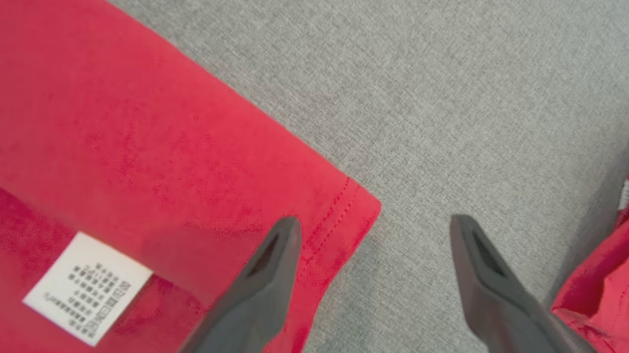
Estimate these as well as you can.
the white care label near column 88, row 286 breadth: 0.025 metres.
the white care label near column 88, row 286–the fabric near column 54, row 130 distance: 0.050 metres.
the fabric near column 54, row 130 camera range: 0.113 metres.
